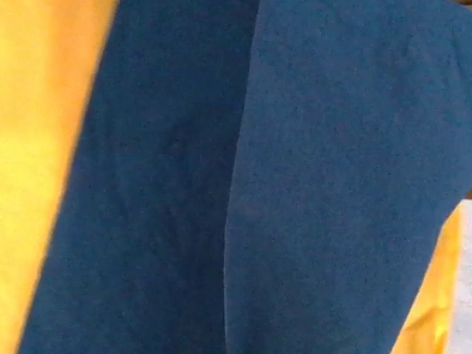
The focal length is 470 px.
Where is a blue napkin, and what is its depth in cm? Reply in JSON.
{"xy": [369, 88], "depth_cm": 11.7}
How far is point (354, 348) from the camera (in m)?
0.117
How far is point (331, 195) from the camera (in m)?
0.115
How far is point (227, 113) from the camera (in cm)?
14.5
